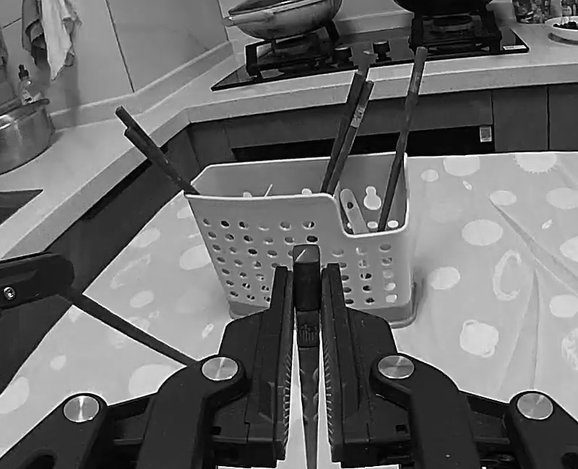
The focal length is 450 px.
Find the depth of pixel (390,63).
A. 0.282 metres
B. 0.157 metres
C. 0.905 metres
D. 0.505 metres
C
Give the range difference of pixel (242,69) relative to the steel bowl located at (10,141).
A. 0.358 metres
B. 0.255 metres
B
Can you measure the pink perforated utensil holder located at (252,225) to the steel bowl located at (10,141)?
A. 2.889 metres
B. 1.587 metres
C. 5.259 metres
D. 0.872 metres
D
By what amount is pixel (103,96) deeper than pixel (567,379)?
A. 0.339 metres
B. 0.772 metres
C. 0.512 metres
B
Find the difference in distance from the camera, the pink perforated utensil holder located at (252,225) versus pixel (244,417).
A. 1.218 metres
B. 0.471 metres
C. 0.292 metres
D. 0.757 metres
C
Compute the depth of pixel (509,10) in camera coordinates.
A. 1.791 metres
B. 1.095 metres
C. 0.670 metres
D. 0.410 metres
B
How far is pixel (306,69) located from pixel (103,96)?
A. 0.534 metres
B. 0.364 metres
A
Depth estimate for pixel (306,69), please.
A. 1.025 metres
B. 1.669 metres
A
